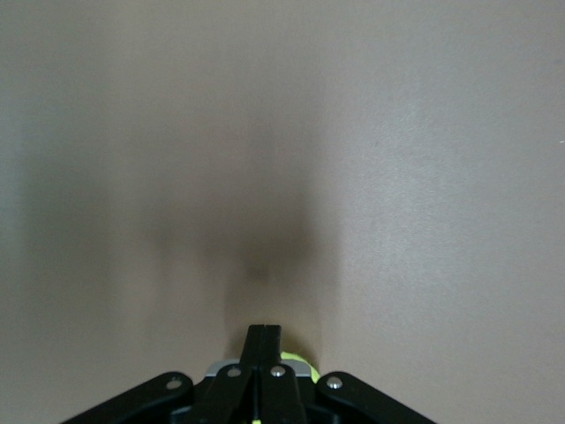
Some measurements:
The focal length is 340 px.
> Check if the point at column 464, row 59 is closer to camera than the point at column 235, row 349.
Yes
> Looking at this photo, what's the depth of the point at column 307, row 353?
225 millimetres
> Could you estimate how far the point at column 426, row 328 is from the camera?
215 millimetres
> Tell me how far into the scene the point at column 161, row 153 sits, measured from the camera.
220 millimetres
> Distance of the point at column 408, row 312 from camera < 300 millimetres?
Yes
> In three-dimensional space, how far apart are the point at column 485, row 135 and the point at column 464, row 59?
45 millimetres
